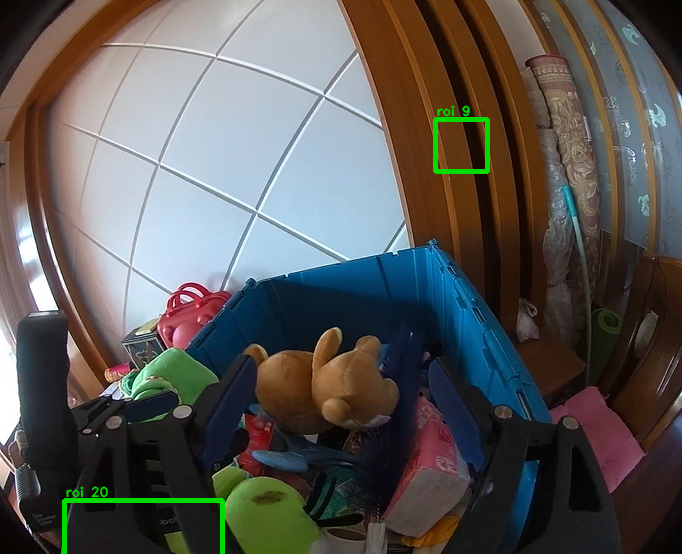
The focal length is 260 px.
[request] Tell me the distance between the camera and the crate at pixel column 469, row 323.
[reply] 25.8 cm
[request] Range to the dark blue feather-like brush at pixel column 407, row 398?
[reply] 31.9 cm
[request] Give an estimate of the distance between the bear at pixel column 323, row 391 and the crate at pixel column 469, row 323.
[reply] 16.8 cm
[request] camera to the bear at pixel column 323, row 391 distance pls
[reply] 24.0 cm
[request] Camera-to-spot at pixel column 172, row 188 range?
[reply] 71.6 cm
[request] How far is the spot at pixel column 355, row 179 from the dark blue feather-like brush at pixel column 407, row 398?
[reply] 64.0 cm
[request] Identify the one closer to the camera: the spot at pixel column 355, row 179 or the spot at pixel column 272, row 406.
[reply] The spot at pixel column 272, row 406
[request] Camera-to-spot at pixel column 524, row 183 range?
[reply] 61.5 cm
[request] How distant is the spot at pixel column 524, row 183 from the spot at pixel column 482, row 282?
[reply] 35.0 cm
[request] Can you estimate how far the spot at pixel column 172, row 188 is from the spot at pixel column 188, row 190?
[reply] 6.8 cm
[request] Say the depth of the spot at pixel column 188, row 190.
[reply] 72.4 cm
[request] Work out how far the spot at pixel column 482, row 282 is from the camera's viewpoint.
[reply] 72.2 cm
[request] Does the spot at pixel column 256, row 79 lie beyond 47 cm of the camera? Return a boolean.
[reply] True
